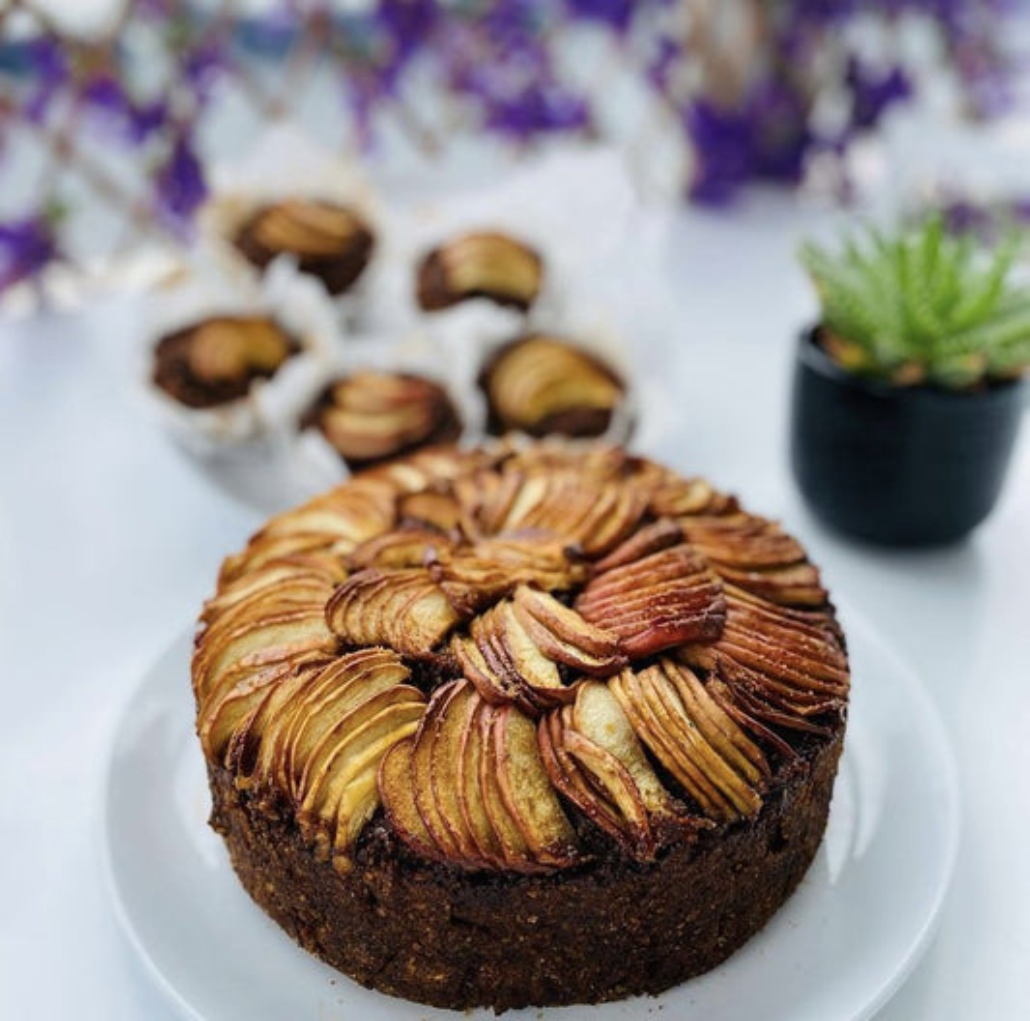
Seen from the camera, the round cake at x=522, y=726 lies at a depth of 0.615 m.
Of the black ceramic pot at x=897, y=451 and the pleated cupcake wrapper at x=281, y=182, the one with the larger depth is the pleated cupcake wrapper.
Along the camera's viewing axis, the spot at x=99, y=418 is 0.937 m out.
Going straight from the spot at x=486, y=399 to the black ceramic pot at x=897, y=451 covers 0.177 m.
The scene depth at the spot at x=352, y=136 is 1.099 m.
Relative to the camera, the spot at x=486, y=399 sits at a depth of 0.875 m.
